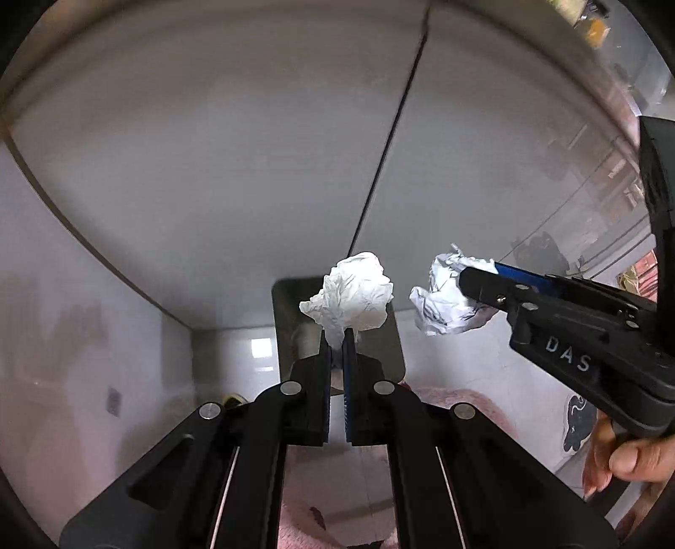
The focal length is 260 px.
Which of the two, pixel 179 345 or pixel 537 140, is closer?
pixel 537 140

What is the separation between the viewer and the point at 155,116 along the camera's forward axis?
12.9 cm

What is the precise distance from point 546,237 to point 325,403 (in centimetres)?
59.1

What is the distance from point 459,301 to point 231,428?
0.148 metres

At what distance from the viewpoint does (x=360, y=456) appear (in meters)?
0.594

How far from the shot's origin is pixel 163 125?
13.9 cm

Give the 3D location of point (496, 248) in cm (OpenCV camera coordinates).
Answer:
(31.1, -4.6, 44.0)

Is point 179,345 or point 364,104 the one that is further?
point 179,345

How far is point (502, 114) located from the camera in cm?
17.0

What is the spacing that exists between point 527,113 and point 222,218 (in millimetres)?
336

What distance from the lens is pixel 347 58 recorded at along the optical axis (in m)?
0.128

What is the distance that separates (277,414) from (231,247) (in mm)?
284

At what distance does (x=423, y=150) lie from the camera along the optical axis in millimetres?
214

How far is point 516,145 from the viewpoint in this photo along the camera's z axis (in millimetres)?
204

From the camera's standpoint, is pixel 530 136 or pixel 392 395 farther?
pixel 530 136

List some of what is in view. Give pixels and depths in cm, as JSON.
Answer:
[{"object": "crumpled white tissue", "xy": [350, 296], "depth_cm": 12.7}]

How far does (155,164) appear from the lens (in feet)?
0.552

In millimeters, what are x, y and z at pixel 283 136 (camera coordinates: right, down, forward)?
(-43, -107, 182)
